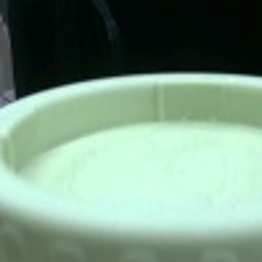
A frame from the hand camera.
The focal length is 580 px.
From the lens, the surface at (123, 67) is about 1.64 meters away.
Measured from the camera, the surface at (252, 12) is 1.29 meters away.
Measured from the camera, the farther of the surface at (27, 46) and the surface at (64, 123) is the surface at (27, 46).
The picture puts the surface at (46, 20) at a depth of 1.64 meters.
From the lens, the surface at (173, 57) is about 1.50 meters away.
